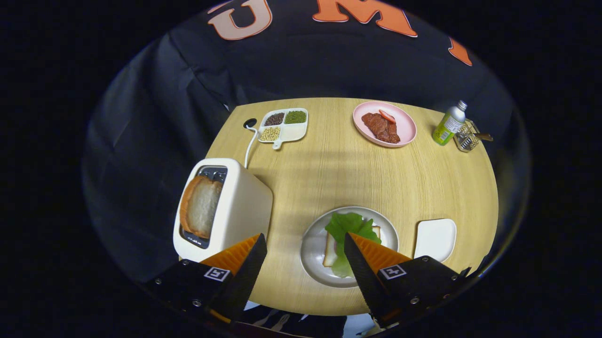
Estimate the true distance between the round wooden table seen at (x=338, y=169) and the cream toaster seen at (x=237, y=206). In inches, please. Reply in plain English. From the round wooden table seen at (x=338, y=169) to the cream toaster seen at (x=237, y=206) it is 10.5 in.
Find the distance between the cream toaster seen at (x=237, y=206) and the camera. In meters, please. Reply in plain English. The depth of the cream toaster seen at (x=237, y=206) is 0.203 m.
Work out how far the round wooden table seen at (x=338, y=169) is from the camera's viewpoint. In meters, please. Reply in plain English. The range from the camera to the round wooden table seen at (x=338, y=169) is 0.385 m.
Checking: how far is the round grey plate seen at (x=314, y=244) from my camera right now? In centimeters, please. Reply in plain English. From where the picture was taken, the round grey plate seen at (x=314, y=244) is about 29.0 cm away.
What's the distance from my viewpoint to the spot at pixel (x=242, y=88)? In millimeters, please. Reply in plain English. Seen from the camera, the spot at pixel (x=242, y=88) lies at a depth of 716 mm.
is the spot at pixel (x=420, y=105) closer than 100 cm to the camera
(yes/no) yes
